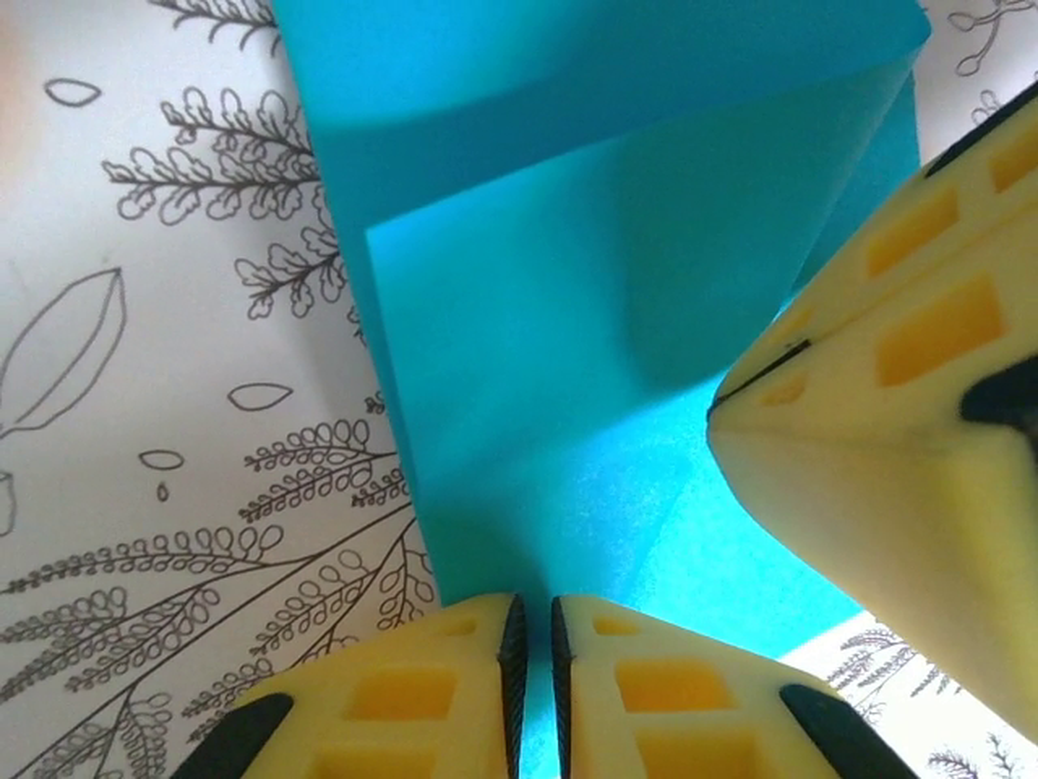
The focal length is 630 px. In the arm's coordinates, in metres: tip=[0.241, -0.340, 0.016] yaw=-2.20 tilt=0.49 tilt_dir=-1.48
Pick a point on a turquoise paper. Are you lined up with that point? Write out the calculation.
Turquoise paper: pixel (586, 193)
Where the gripper would land: (536, 621)
Offset right in the picture ~ 0.007 m
Offset up in the picture ~ 0.061 m
Picture right, in the arm's axes = (cos(yaw), sin(yaw)) = (cos(-2.20), sin(-2.20)) = (-0.589, -0.808)
Picture up, in the arm's axes = (-sin(yaw), cos(yaw)) = (0.808, -0.589)
Move = offset right * picture right + offset up * picture up = 0.007 * (-0.589, -0.808) + 0.061 * (0.808, -0.589) = (0.045, -0.042) m
Goal = tip + move = (0.241, -0.340) + (0.045, -0.042) = (0.286, -0.382) m
Length of the move = sqrt(0.045**2 + (-0.042)**2) = 0.062 m
Lined up (within 0.02 m)? 0.062 >= 0.02, so no
